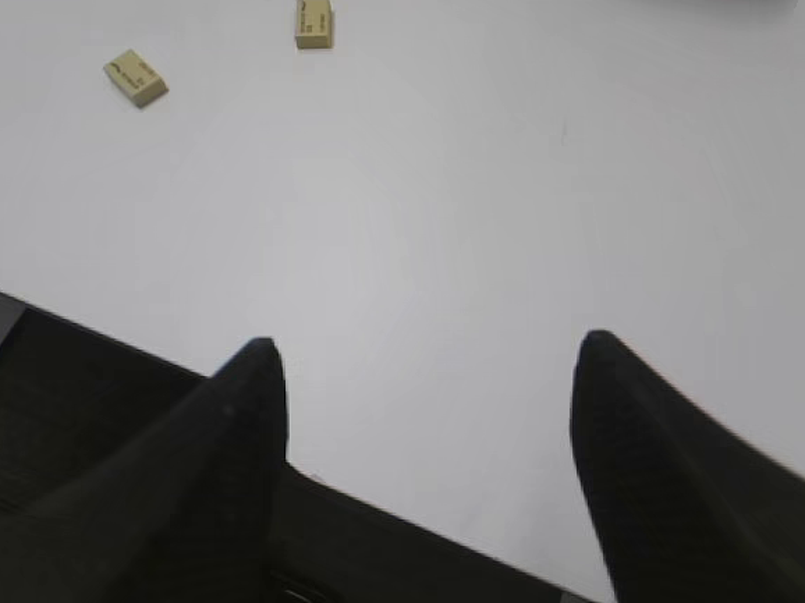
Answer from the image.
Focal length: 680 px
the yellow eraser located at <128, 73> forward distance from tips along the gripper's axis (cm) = 31.7
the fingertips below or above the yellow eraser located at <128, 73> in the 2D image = below
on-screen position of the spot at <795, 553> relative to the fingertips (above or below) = below
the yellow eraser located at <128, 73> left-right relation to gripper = left
